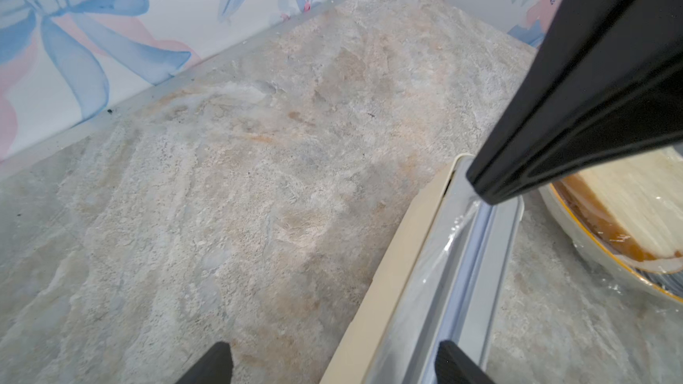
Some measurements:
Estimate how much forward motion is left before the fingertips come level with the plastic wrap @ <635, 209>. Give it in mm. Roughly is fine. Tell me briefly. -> 120 mm ahead.
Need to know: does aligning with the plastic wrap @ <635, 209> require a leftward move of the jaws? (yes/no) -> no
